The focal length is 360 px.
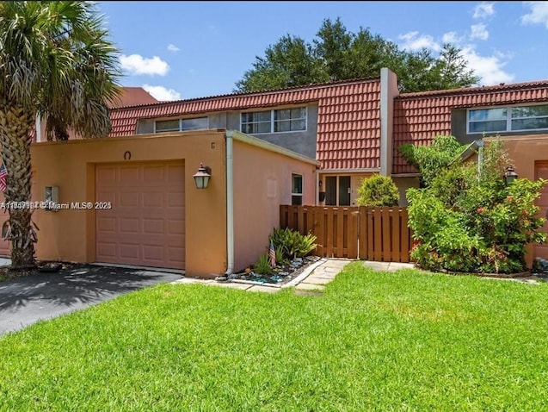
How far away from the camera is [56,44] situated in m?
7.40

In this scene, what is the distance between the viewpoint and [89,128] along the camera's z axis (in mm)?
7946

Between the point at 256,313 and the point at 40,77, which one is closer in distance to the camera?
the point at 256,313

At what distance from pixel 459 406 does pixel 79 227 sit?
8.25m

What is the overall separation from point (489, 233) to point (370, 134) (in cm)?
698

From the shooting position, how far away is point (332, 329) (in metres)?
4.28

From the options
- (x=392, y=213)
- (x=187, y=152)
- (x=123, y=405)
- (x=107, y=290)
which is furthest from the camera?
(x=392, y=213)

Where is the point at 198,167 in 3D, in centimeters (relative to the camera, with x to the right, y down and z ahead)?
(-152, -77, 721)

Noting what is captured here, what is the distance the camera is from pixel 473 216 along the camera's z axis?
7769 mm

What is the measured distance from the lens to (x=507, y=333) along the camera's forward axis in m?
4.15

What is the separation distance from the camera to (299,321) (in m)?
4.59

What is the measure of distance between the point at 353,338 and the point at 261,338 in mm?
1022

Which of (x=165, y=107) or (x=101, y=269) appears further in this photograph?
(x=165, y=107)

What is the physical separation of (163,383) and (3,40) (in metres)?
6.74

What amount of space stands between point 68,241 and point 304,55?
74.1 ft

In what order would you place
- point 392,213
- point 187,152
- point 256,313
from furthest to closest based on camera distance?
point 392,213
point 187,152
point 256,313

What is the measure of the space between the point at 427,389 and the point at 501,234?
5647 millimetres

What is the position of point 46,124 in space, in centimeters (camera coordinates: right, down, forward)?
(-555, -198, 874)

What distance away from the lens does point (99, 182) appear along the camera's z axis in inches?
335

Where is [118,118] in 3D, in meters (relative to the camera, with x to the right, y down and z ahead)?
(-7.73, -4.34, 17.82)

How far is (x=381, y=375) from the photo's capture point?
3218mm

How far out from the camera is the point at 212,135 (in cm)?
704

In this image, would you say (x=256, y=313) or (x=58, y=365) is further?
(x=256, y=313)
